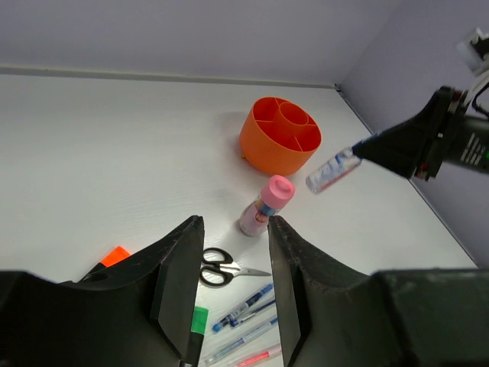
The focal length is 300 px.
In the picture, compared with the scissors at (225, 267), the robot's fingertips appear higher.
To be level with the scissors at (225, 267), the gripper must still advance 10.8 centimetres.
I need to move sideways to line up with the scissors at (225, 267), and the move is 2.6 centimetres to the left.
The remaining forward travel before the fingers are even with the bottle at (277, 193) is 17.2 centimetres.
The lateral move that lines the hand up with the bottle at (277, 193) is 4.9 centimetres to the right.
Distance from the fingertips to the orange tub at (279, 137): 42.9 centimetres.
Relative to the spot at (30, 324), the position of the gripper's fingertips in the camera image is higher.
